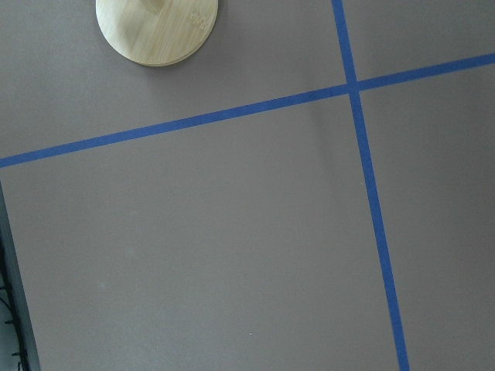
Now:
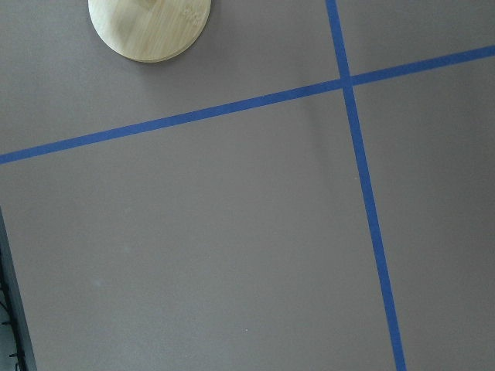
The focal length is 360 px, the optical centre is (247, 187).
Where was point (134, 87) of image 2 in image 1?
[141, 91]
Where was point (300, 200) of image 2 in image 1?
[305, 205]
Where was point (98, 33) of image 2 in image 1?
[105, 37]
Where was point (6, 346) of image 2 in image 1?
[9, 345]
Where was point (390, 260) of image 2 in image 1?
[395, 266]
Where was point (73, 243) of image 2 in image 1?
[78, 246]
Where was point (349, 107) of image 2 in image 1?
[356, 113]
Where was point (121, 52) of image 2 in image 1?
[128, 55]
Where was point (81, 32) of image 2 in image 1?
[88, 36]
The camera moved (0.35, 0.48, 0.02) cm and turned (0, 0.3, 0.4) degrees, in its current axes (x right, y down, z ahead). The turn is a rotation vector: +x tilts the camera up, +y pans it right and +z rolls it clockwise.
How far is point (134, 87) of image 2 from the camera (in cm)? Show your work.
Match in image 1: (141, 91)
Lens distortion: small
Without the rotation = (141, 91) rotated by (0, -0.3, -0.4) degrees = (138, 92)
Disparity in y = 92 - 87 = 5 px, too small to triangulate
Estimated depth ≈ 37.8 cm
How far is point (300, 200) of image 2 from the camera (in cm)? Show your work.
Match in image 1: (305, 205)
Lens distortion: small
Without the rotation = (305, 205) rotated by (0, -0.3, -0.4) degrees = (303, 205)
Disparity in y = 205 - 200 = 5 px, too small to triangulate
Estimated depth ≈ 36.9 cm
